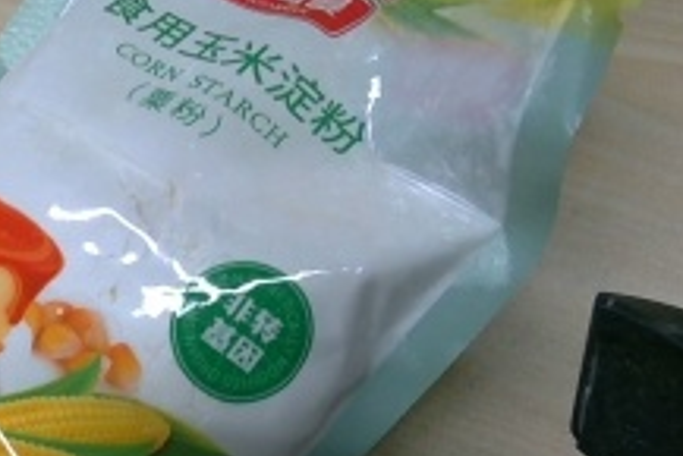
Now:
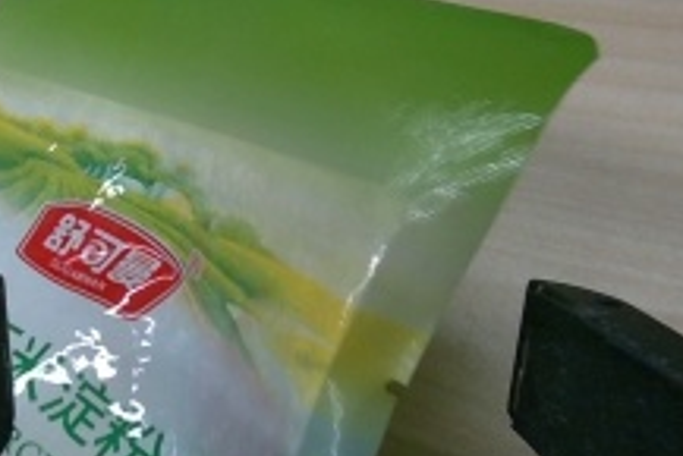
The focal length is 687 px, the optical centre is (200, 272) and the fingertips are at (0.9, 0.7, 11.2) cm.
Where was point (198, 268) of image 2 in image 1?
out of view
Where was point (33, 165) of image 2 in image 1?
out of view
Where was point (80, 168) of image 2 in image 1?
out of view
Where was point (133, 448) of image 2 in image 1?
[341, 129]
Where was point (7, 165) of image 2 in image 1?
out of view
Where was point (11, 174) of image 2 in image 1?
out of view
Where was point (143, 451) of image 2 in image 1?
[349, 133]
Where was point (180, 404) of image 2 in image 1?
[382, 96]
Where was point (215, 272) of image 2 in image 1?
out of view
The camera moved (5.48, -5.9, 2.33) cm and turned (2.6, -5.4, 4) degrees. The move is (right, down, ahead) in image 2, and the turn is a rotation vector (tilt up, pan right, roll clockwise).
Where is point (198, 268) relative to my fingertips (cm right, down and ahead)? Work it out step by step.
Match in image 1: out of view, so can't triangulate
Depth by eye ~ 13.4 cm
Right of the camera = (x - centre x) * depth / focal length = (198 - 200) * 13.4 / 687 = 0.0 cm
Down from the camera = (y - centre y) * depth / focal length = (268 - 272) * 13.4 / 687 = -0.1 cm
From the fingertips = (right, down, depth) - fingertips = (0.0, -0.1, 13.4) - (0.9, 0.7, 11.2) = (-0.9, -0.8, 2.2) cm
Between the fingers? no
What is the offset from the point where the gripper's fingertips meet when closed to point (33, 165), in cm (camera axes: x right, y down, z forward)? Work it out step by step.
Match in image 1: out of view, so can't triangulate
Depth by eye ~ 16.0 cm
Right of the camera = (x - centre x) * depth / focal length = (33 - 200) * 16.0 / 687 = -3.9 cm
Down from the camera = (y - centre y) * depth / focal length = (165 - 272) * 16.0 / 687 = -2.5 cm
From the fingertips = (right, down, depth) - fingertips = (-3.9, -2.5, 16.0) - (0.9, 0.7, 11.2) = (-4.8, -3.2, 4.8) cm
Between the fingers? no
